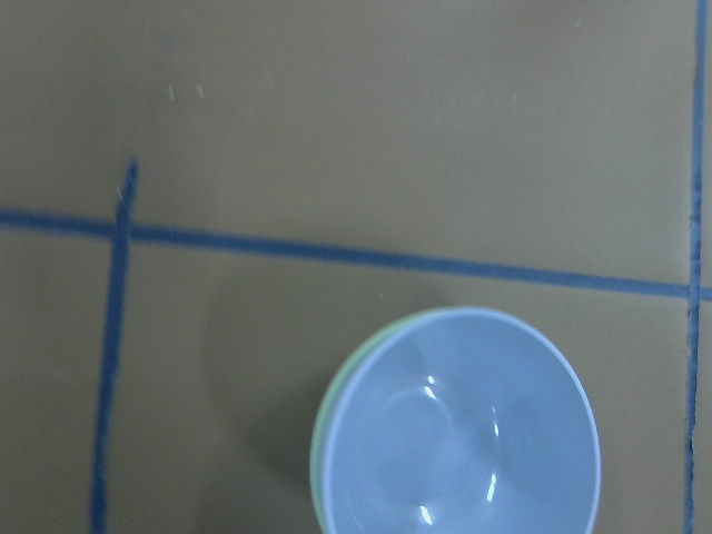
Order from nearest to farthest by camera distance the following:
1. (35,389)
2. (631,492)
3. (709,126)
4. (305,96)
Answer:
(35,389)
(305,96)
(631,492)
(709,126)

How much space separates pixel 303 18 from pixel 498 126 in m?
0.153

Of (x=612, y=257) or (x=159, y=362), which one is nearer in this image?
(x=159, y=362)

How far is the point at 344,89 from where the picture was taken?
344mm

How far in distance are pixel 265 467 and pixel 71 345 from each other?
0.440 ft

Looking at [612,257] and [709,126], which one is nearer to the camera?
[612,257]

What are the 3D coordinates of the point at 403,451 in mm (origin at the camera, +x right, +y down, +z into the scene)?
(29, 111, 315)

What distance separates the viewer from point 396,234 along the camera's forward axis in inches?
13.56

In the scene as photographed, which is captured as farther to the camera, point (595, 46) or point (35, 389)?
point (595, 46)

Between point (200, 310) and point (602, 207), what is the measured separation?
0.293m

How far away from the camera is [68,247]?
0.990ft

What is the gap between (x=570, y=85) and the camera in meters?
0.383

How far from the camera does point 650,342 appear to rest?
0.382m

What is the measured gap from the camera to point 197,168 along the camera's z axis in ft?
1.052

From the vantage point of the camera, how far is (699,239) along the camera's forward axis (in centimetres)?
40.0

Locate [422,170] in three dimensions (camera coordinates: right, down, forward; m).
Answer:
(0.045, -0.067, 0.352)

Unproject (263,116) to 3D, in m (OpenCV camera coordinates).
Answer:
(-0.060, -0.098, 0.332)

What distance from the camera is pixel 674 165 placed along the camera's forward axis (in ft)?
1.307

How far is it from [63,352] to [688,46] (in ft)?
1.650

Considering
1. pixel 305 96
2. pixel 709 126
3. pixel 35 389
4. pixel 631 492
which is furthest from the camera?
pixel 709 126

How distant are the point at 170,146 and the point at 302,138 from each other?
8.2 cm

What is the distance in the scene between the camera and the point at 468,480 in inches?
12.55
